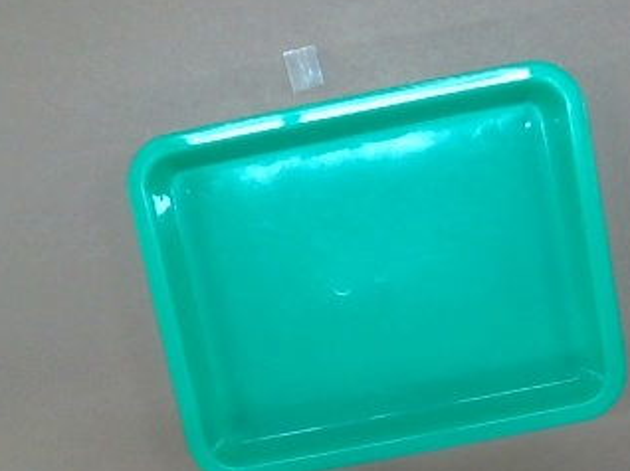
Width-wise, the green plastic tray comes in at 13.2 in.
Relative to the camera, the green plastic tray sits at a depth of 23.5 in.
